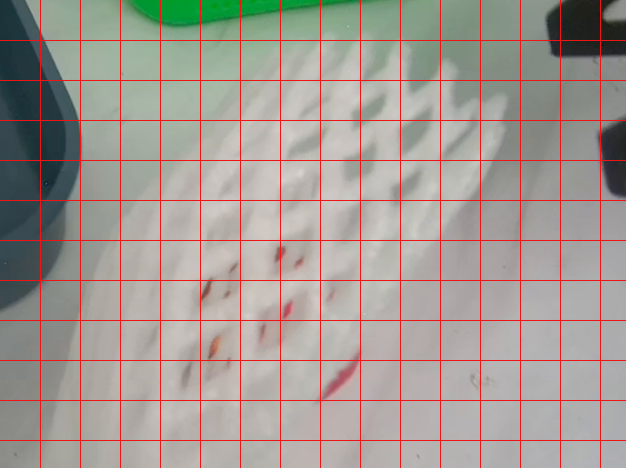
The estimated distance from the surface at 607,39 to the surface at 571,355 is 12.7 centimeters.
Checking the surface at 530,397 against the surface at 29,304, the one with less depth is the surface at 29,304.
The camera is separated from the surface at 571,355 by 29.0 centimeters.
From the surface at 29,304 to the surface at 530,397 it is 21.5 centimeters.
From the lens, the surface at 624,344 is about 30.2 centimeters away.
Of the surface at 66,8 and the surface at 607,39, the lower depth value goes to the surface at 607,39.
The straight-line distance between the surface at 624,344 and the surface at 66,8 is 31.3 centimeters.
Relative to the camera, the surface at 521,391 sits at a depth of 27.4 centimeters.
